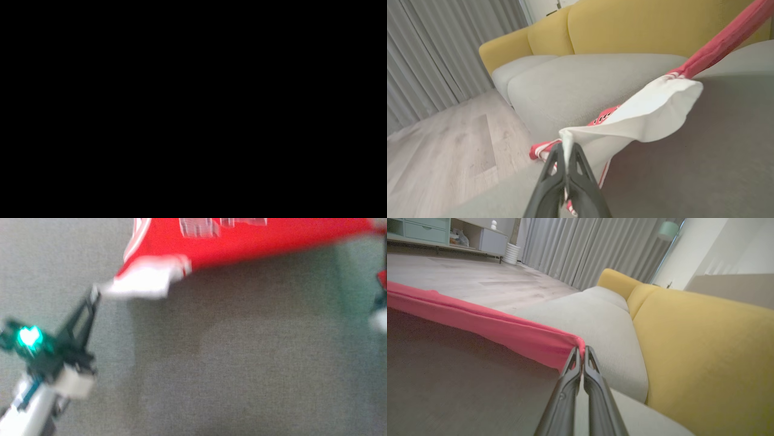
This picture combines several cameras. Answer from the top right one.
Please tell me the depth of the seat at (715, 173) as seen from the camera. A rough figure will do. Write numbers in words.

Twenty-one centimetres

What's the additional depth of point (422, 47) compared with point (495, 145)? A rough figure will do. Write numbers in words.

One hundred forty-one centimetres

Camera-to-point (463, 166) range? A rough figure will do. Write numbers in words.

One hundred eighteen centimetres

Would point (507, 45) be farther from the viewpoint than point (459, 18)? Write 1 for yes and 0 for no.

0

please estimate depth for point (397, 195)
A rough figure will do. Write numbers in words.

One hundred nine centimetres

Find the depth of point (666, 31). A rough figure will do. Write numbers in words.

Eighty-three centimetres

